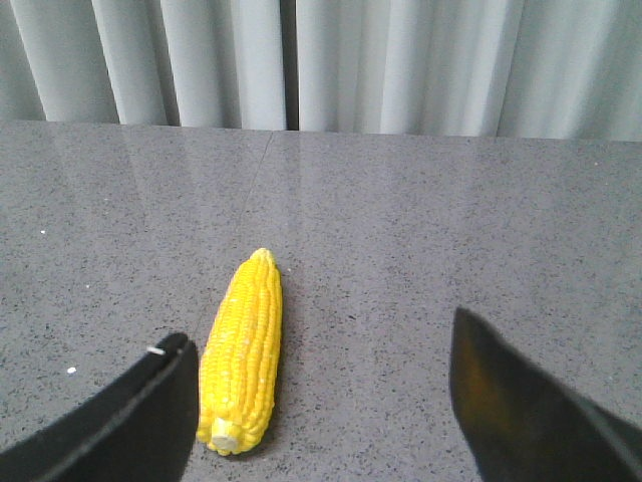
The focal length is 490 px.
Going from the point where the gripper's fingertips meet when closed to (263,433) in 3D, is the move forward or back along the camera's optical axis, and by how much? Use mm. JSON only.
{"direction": "forward", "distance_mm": 183}

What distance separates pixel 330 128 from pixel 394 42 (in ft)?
0.48

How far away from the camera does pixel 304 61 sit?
653 millimetres

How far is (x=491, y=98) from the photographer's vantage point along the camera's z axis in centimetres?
65.7

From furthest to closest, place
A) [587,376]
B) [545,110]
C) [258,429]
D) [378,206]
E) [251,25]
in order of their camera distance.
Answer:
1. [545,110]
2. [251,25]
3. [378,206]
4. [587,376]
5. [258,429]

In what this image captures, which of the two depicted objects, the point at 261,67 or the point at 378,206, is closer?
the point at 378,206

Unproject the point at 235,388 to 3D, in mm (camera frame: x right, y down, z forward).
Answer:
(-48, 93, 291)

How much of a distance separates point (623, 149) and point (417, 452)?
53.9cm

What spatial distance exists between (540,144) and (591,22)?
6.02 inches

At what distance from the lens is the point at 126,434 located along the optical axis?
0.257 feet

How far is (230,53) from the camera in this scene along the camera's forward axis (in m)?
0.67

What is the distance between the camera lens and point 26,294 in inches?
16.66

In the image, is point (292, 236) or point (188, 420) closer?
point (188, 420)

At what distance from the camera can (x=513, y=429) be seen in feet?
0.28

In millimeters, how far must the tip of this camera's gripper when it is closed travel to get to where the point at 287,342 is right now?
273

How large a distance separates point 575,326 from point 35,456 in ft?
1.34

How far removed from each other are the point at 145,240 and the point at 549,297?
37.4 cm

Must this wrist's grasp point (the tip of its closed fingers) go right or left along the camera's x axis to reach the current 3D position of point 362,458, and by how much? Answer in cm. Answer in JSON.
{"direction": "right", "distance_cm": 2.5}

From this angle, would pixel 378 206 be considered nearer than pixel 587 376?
No

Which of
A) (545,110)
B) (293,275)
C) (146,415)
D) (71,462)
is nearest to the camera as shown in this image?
(71,462)

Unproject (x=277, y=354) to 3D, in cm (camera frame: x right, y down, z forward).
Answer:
(-2.8, 8.6, 33.9)

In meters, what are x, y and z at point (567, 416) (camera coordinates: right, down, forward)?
(0.037, 0.028, 0.075)

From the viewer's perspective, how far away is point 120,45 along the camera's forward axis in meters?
0.66

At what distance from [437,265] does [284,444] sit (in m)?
0.22

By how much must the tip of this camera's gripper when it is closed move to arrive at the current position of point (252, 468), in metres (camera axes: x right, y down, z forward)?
(-0.043, 0.113, 0.185)

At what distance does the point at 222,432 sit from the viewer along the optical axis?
28.3 centimetres

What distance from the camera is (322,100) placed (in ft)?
2.25
